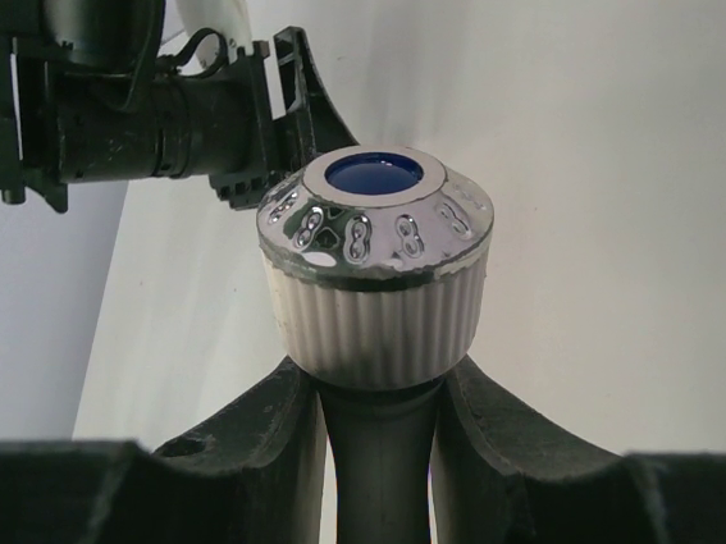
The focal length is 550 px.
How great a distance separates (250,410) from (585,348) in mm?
273

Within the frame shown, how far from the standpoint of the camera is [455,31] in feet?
1.482

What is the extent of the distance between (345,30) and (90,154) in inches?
14.14

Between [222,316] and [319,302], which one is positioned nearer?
[319,302]

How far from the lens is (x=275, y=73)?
34.1 cm

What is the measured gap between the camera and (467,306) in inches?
3.51

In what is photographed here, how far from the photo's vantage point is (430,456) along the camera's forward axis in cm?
11.4

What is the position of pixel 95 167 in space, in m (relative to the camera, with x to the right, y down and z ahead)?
(-0.134, -0.053, 0.282)

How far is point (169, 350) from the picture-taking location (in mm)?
651

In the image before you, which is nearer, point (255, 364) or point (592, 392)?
point (592, 392)

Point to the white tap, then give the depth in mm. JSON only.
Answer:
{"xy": [377, 274], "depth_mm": 78}

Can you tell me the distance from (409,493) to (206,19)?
0.320 metres

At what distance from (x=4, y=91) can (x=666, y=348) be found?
343 millimetres

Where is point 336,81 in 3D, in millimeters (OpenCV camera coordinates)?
(-26, -189, 549)

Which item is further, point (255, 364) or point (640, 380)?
point (255, 364)

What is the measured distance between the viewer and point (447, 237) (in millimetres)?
81

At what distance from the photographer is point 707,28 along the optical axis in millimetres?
311

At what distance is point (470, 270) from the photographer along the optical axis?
84 millimetres
